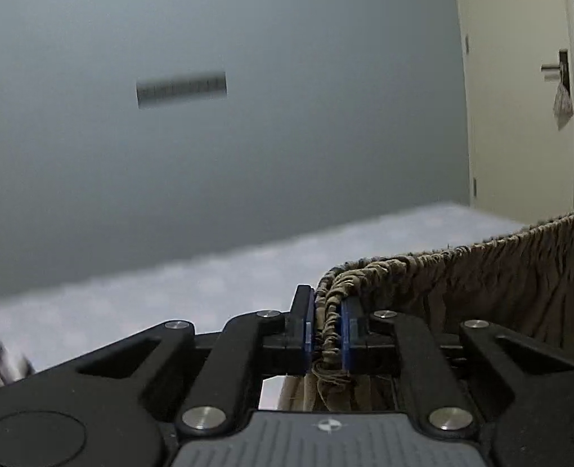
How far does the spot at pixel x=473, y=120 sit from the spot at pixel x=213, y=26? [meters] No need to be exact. 1.4 meters
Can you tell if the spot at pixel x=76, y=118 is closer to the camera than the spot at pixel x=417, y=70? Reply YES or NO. YES
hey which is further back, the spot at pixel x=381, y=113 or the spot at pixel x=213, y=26 The spot at pixel x=381, y=113
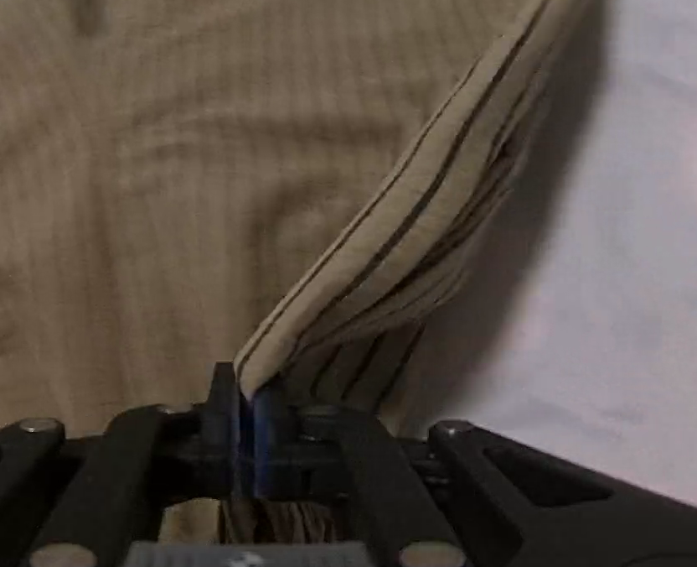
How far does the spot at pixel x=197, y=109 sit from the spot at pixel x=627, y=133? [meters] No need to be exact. 0.2 meters
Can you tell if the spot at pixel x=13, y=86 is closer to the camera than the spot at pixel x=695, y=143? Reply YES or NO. NO
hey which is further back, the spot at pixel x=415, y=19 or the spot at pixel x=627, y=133 The spot at pixel x=415, y=19
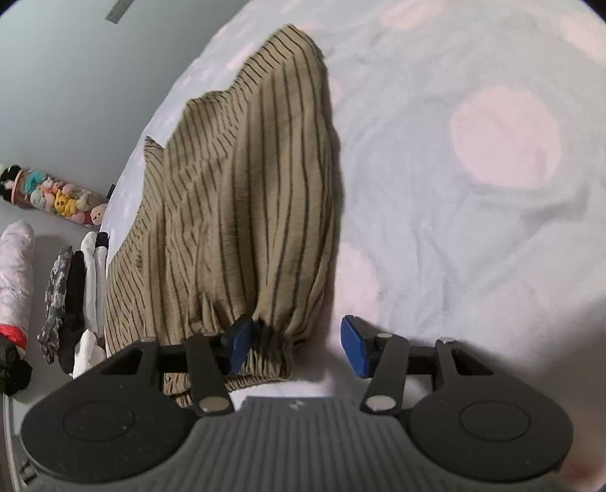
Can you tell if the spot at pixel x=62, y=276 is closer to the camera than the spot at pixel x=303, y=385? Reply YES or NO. NO
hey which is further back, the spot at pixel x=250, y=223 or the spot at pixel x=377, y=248 The spot at pixel x=250, y=223
